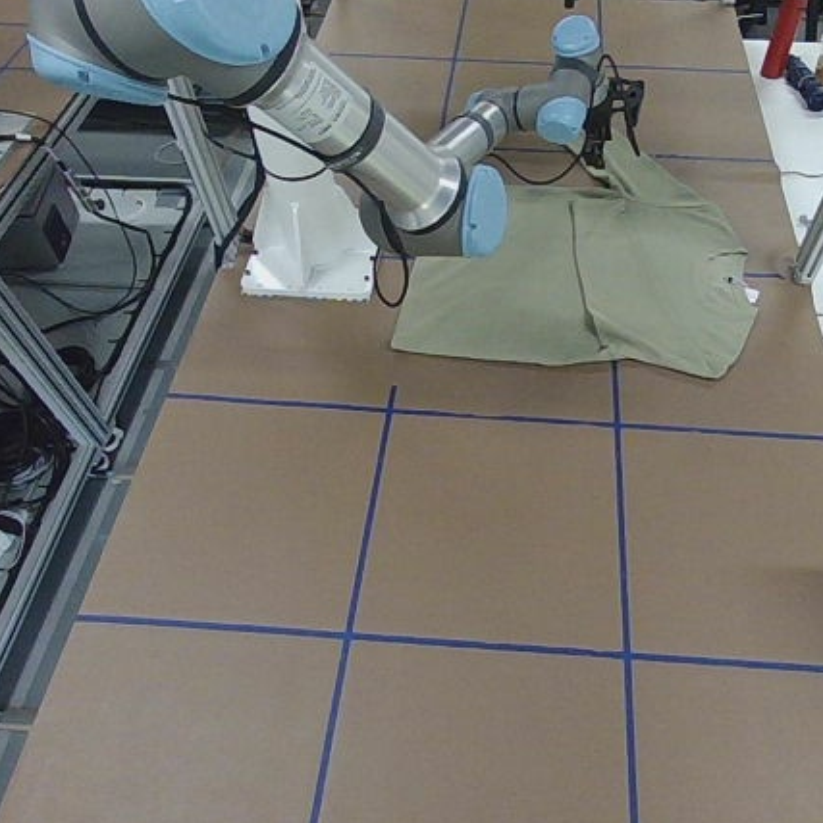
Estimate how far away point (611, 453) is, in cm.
120.2
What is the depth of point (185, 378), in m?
1.287
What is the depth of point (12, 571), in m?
1.851
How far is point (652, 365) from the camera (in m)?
1.309
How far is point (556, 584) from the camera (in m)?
1.066
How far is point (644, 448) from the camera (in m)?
1.214
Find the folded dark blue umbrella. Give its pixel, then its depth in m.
(800, 76), 2.031 m
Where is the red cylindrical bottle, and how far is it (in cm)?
(787, 27), 195.8 cm
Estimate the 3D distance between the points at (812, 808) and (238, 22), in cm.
105.7
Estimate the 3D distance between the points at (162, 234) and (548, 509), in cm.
209.9
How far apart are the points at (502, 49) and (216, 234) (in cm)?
105.1
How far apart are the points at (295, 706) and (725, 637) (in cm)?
61.0
